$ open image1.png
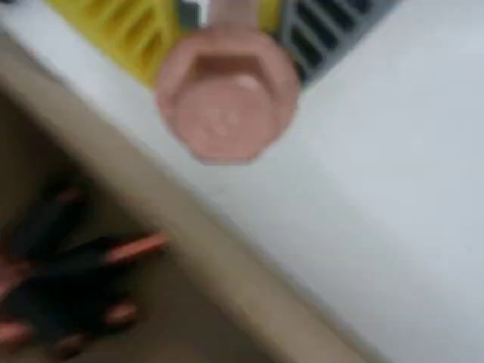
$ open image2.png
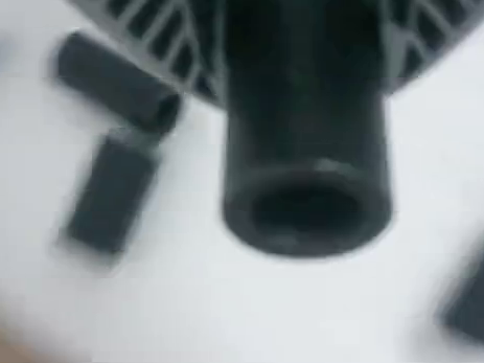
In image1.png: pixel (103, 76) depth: 23cm
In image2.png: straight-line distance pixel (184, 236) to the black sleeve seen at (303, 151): 15cm
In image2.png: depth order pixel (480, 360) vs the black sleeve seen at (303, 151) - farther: pixel (480, 360)
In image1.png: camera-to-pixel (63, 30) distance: 23cm
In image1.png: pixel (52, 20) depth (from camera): 22cm
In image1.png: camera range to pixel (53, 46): 22cm
